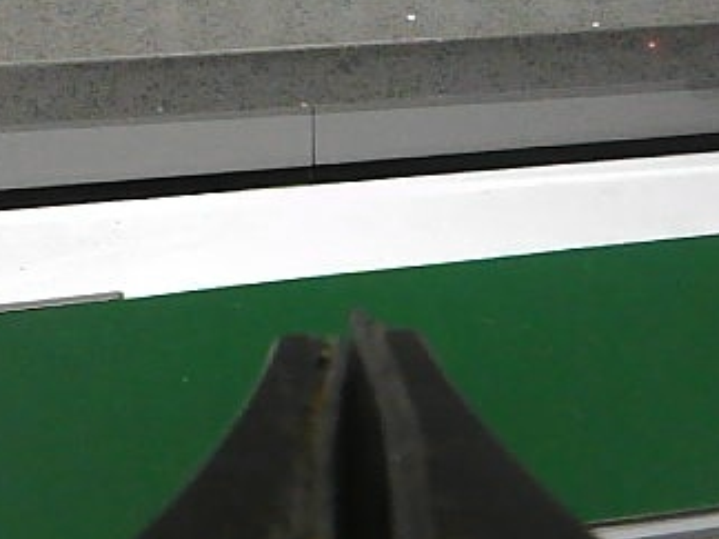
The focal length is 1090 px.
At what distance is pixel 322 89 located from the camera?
0.635 m

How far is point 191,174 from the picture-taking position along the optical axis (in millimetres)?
668

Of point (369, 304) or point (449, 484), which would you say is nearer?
point (449, 484)

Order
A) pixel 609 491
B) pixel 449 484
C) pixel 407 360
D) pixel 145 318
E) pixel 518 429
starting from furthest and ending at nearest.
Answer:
pixel 145 318 > pixel 518 429 > pixel 609 491 > pixel 407 360 > pixel 449 484

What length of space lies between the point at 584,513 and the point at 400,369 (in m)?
0.290

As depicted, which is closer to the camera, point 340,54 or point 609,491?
point 609,491

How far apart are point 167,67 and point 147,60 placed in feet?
0.039

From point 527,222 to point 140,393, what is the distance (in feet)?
0.947

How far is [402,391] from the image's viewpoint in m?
0.106

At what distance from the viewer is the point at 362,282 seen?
485 millimetres

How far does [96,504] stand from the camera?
386mm

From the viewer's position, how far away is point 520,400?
0.425 metres

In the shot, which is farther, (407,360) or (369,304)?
(369,304)

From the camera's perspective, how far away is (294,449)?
3.66 inches

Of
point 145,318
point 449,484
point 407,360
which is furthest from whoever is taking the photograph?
point 145,318

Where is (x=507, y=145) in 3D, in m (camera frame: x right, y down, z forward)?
(0.094, -0.079, 0.689)

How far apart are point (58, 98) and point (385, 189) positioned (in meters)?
0.202

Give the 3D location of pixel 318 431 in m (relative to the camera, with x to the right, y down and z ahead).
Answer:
(-0.004, 0.014, 0.097)

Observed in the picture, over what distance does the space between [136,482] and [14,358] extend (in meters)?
0.088

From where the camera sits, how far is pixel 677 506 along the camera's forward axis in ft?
1.264

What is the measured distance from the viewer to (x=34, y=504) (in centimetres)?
38.5

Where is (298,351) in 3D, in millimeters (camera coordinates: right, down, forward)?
(-6, 9, 115)

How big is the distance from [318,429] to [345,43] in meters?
0.541
